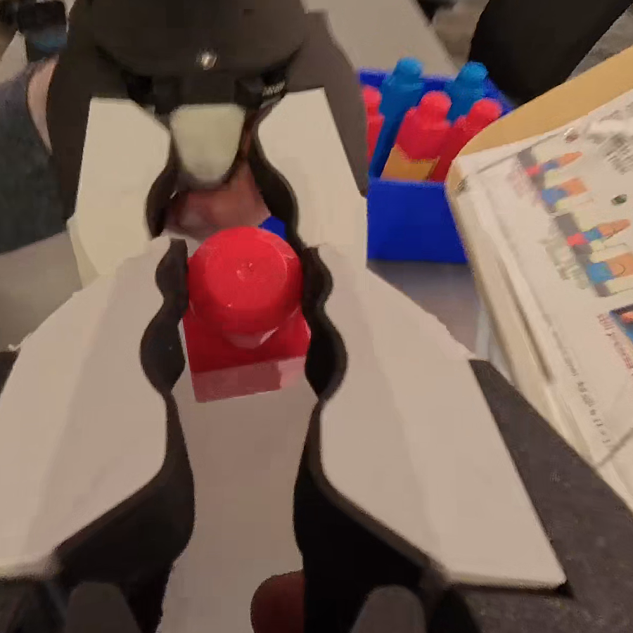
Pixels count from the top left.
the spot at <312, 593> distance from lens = 13 in.
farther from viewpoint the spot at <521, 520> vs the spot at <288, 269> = The spot at <288, 269>.
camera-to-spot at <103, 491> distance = 3 in.
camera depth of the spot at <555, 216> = 13 in.
